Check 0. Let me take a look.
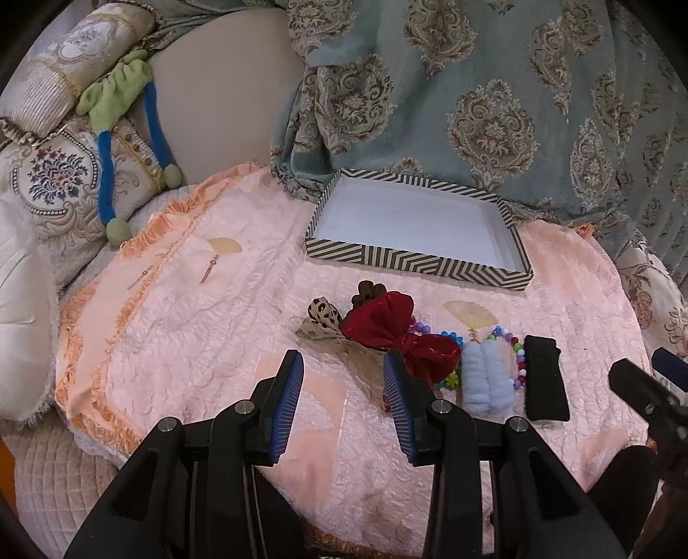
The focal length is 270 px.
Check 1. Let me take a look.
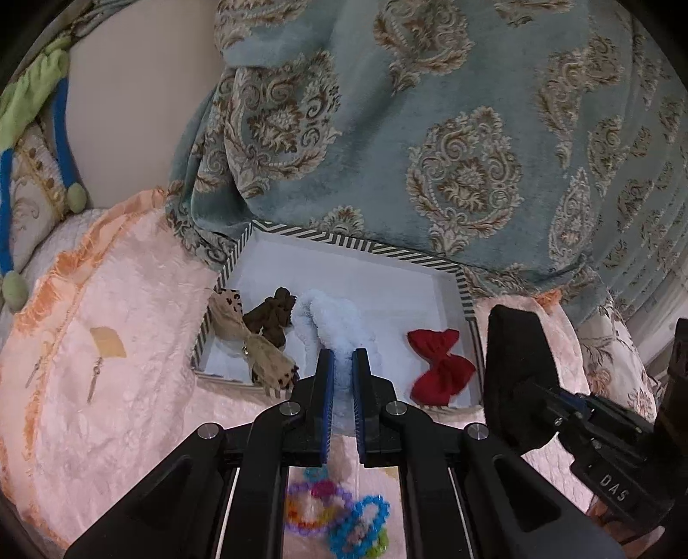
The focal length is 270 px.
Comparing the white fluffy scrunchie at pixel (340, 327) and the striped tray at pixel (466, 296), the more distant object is the striped tray.
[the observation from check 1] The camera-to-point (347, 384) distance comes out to 117 mm.
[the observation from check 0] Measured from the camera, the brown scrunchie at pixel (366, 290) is 281 mm away.
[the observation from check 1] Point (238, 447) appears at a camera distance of 64 mm.
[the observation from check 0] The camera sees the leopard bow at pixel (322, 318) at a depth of 269 mm.
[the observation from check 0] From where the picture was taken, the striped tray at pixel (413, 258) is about 331 mm away.
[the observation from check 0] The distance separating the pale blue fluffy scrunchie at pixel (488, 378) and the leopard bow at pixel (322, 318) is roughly 173 mm.
